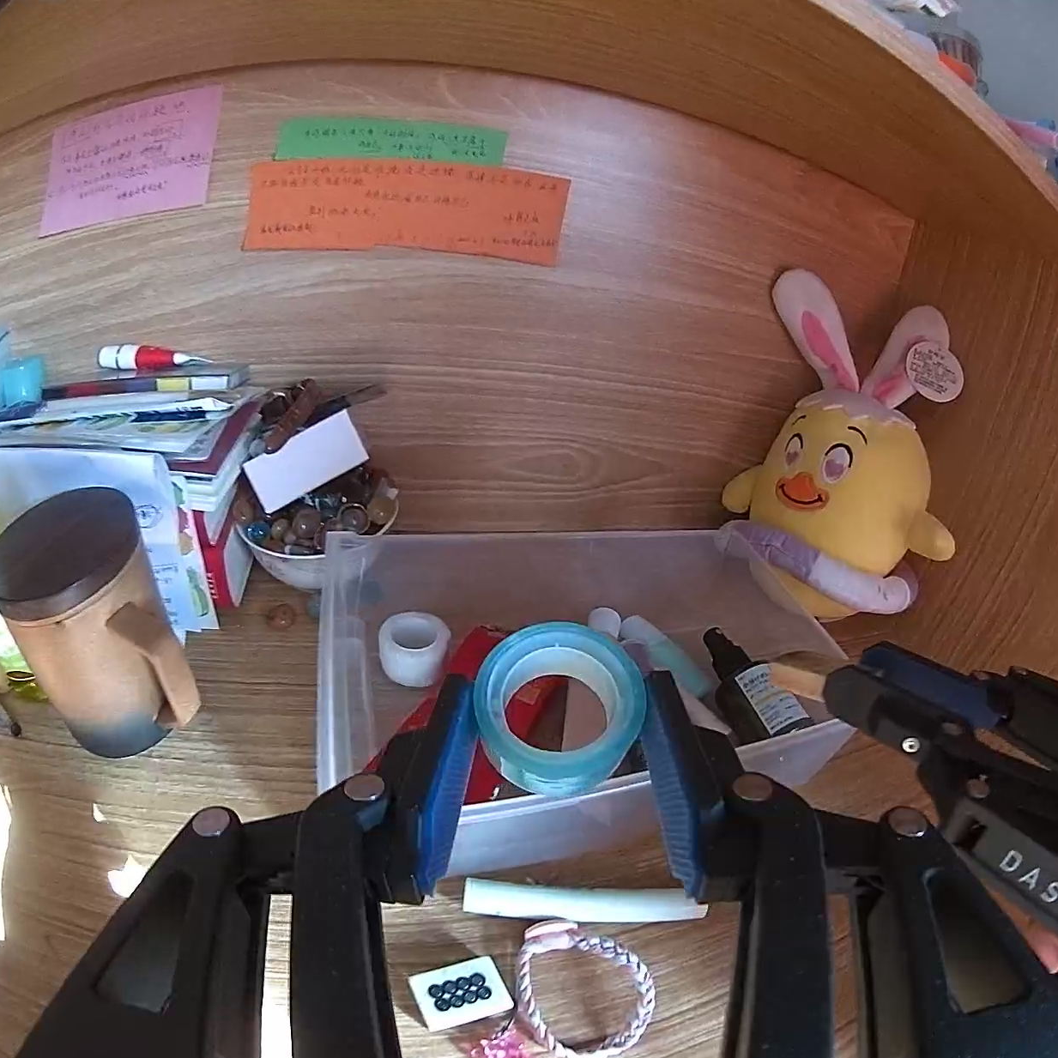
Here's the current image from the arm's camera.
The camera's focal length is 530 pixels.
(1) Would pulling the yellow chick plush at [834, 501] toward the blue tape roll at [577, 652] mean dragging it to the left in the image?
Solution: Yes
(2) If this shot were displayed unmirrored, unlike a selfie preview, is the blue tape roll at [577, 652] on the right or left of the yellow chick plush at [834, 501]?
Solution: Left
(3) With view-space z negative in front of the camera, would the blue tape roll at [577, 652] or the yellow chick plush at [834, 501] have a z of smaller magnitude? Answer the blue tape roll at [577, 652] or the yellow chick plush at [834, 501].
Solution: The blue tape roll
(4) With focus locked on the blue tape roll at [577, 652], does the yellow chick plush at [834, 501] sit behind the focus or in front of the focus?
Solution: Behind the focus
